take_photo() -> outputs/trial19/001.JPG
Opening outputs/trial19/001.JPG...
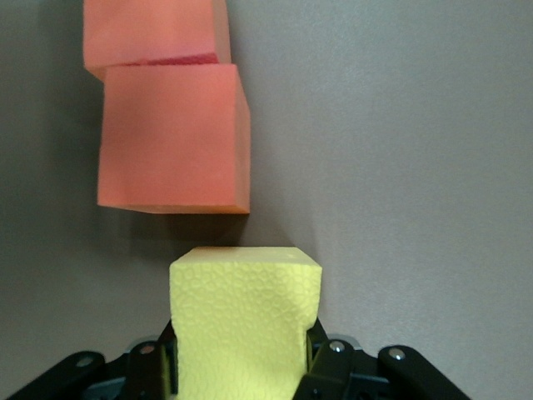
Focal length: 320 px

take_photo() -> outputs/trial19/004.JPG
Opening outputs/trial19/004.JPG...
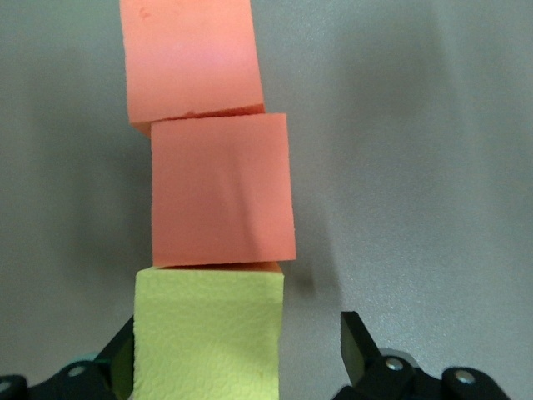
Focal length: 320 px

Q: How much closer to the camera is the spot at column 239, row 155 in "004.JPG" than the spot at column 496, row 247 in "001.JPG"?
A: 4.6 centimeters
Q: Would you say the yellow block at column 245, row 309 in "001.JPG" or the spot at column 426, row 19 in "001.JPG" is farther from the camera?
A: the spot at column 426, row 19 in "001.JPG"
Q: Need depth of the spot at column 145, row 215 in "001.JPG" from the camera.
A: 19.2 centimeters
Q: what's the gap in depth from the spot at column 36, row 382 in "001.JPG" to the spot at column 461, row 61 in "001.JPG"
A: 9.3 centimeters
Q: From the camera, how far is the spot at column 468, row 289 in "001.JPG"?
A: 17.8 centimeters
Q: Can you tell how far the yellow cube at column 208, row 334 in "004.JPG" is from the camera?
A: 12.1 centimeters
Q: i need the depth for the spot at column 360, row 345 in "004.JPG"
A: 11.9 centimeters
